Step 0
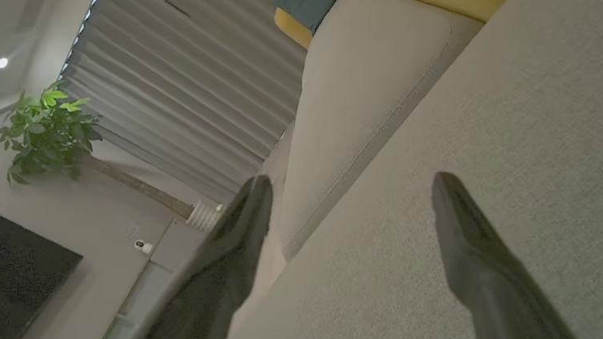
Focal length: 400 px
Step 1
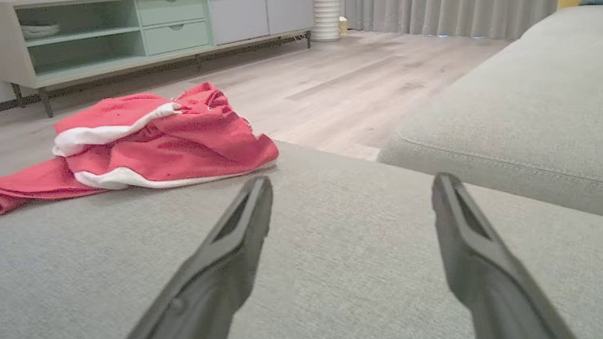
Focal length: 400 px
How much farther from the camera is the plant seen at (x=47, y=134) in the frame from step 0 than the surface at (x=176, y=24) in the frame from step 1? 1.06 metres
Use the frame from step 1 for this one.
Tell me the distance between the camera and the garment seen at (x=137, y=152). 0.40 metres
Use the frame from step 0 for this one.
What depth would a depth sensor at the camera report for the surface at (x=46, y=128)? 3.33 metres
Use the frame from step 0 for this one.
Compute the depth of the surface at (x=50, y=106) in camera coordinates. 3.45 metres
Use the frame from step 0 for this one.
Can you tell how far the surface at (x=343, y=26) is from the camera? 1.55 metres
